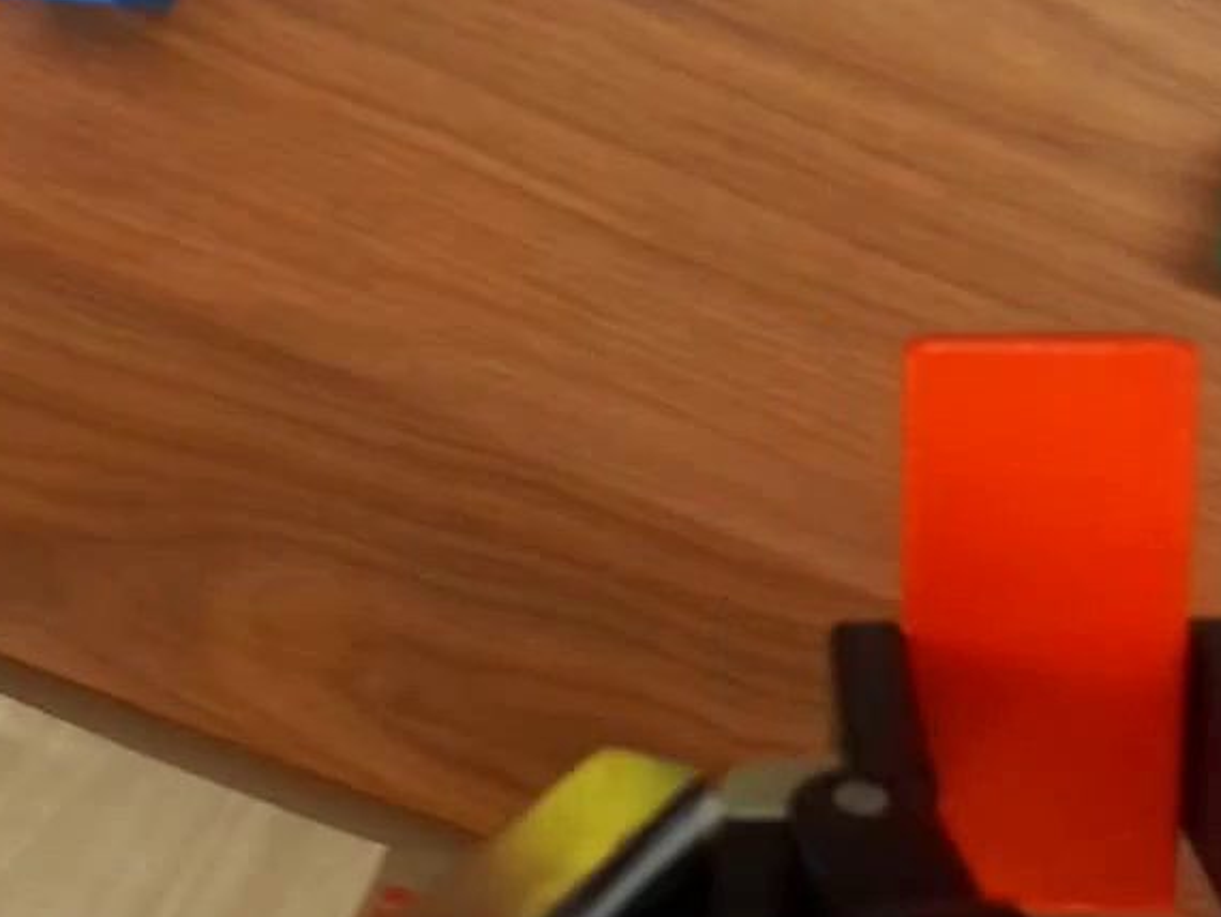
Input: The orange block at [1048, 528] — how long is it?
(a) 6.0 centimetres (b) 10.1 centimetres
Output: (a)
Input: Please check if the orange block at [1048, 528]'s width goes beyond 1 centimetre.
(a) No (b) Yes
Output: (b)
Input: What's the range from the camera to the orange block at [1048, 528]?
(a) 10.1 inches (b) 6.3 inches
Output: (b)
